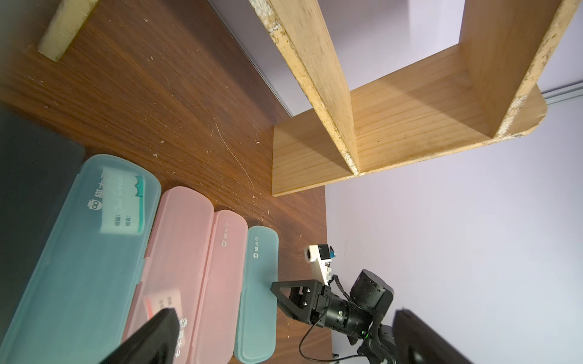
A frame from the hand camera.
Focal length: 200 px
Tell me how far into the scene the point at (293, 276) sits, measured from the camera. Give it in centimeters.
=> 54.2 centimeters.
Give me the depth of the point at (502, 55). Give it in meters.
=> 0.251 meters.
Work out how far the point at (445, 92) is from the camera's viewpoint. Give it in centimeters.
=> 36.5 centimeters.
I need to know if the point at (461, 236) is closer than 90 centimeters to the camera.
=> Yep.
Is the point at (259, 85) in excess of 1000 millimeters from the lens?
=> Nope.
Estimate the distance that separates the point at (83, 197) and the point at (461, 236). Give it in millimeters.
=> 857 millimeters.
